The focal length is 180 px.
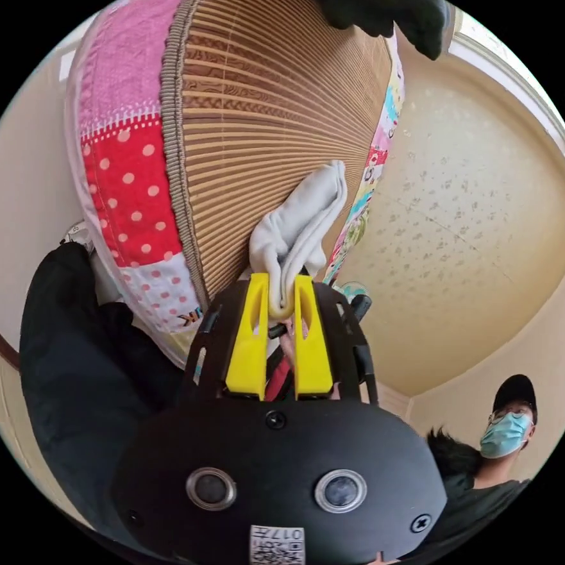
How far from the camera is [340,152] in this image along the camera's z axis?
35.3 cm

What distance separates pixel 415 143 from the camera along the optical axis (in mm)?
883

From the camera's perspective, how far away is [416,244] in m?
1.307

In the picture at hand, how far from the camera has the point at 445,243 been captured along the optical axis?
44.86 inches

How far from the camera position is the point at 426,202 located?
1.083 metres

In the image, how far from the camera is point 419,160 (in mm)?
936

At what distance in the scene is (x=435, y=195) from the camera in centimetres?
101.2

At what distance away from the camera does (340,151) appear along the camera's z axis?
0.351 metres

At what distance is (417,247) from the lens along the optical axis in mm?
1314
